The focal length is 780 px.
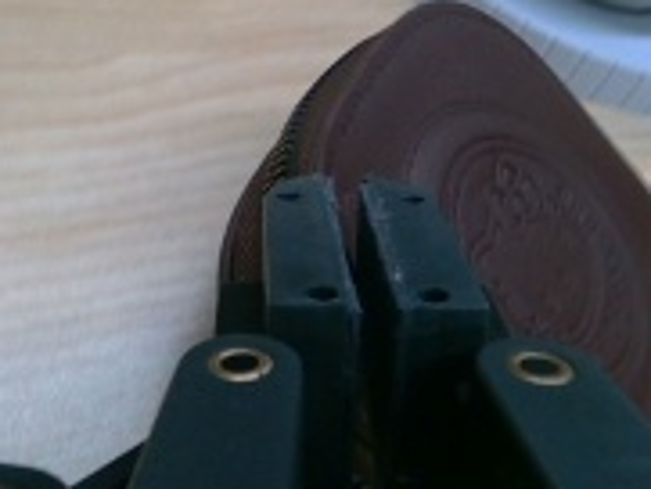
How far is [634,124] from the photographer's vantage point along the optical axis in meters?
0.251

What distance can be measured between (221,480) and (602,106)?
0.223 m

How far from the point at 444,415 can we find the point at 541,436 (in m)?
0.018

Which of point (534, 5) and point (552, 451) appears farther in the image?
point (534, 5)

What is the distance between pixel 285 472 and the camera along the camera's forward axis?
59 mm

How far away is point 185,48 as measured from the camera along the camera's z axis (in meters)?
0.200

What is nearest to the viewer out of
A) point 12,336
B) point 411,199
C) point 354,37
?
point 411,199

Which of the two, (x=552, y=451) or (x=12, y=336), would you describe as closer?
(x=552, y=451)

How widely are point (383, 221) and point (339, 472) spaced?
3.1 cm

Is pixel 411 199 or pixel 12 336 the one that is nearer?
pixel 411 199

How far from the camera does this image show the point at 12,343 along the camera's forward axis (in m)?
0.136

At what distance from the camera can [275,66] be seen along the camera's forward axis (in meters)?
0.209

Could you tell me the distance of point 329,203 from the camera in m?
0.102

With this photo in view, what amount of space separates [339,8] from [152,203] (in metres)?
0.103

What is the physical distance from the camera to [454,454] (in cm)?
8.3

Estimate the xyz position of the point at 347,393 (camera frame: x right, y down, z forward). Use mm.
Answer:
(2, 15, 81)

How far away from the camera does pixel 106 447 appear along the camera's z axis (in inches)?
5.18

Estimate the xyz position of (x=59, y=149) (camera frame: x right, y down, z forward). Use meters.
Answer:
(-0.058, -0.021, 0.166)

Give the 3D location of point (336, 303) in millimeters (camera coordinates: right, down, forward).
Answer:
(1, 6, 79)

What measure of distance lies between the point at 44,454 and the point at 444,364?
7.8cm

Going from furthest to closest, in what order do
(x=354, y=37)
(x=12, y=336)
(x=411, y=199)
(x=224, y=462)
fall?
1. (x=354, y=37)
2. (x=12, y=336)
3. (x=411, y=199)
4. (x=224, y=462)

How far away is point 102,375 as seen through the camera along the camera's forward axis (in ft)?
0.456
